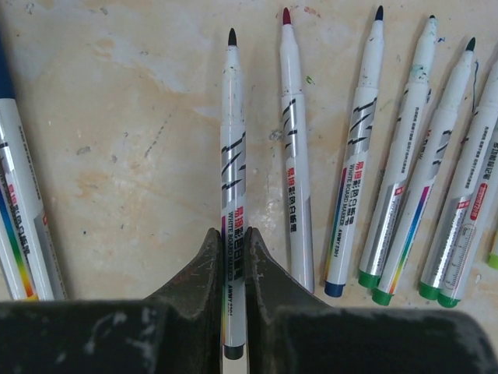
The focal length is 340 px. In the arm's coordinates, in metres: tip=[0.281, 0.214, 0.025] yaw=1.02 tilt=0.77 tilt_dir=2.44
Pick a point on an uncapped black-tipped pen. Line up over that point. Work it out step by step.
Uncapped black-tipped pen: at (232, 148)
Going straight down, the gripper lands at: (235, 230)
Error right in the picture ~ -0.005 m
Error up in the picture ~ 0.038 m
Picture right, in the arm's axes = (cos(yaw), sin(yaw)) = (cos(1.02), sin(1.02)) = (0.523, 0.852)
Picture up, in the arm's axes = (-sin(yaw), cos(yaw)) = (-0.852, 0.523)
Move = error right * picture right + error up * picture up = -0.005 * (0.523, 0.852) + 0.038 * (-0.852, 0.523) = (-0.035, 0.016) m
Goal = tip + move = (0.281, 0.214) + (-0.035, 0.016) = (0.246, 0.230) m
Distance to move = sqrt((-0.035)**2 + 0.016**2) = 0.038 m
Lined up to begin with (within 0.02 m)? 0.038 >= 0.02, so no
